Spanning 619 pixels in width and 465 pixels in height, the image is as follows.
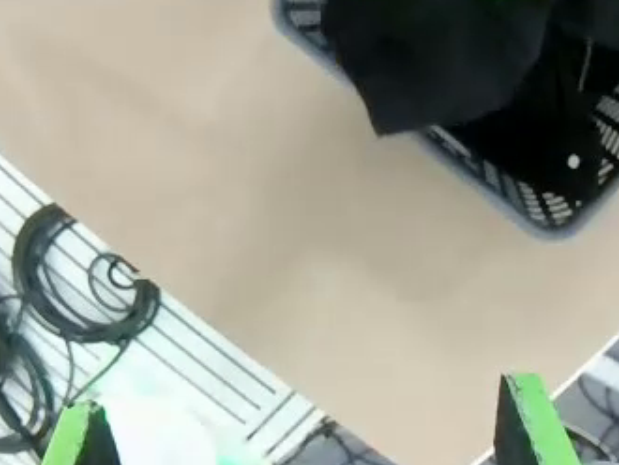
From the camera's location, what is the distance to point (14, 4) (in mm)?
517

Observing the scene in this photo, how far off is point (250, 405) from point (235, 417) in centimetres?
2.6

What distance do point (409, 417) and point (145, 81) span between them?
35.7 centimetres

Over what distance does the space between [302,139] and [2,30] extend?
0.28 meters

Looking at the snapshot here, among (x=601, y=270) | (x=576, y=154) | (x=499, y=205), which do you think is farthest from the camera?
(x=601, y=270)

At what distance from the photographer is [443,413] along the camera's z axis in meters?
0.57

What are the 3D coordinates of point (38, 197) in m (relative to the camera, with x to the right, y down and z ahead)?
(-0.307, -0.039, 0.732)

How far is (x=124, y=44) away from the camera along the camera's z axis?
0.51 meters

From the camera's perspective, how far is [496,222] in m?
0.51

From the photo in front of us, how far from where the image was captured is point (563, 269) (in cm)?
51.0

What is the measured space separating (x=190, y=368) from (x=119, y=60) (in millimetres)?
382

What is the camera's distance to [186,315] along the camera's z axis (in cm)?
74.3

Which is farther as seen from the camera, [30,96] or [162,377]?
[162,377]

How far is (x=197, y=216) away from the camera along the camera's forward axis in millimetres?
548

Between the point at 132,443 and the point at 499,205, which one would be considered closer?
the point at 499,205

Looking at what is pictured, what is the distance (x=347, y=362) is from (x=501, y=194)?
0.23 meters

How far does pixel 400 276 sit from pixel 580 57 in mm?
218

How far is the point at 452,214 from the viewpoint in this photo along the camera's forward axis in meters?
0.51

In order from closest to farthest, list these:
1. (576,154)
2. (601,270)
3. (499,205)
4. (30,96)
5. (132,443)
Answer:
(499,205) < (576,154) < (601,270) < (30,96) < (132,443)

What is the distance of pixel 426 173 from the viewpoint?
0.51m

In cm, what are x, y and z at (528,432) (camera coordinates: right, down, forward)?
(3.8, 3.5, 11.1)

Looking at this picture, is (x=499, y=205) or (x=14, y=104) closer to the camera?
(x=499, y=205)

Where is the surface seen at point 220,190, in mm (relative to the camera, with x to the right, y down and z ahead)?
(-71, -33, 537)
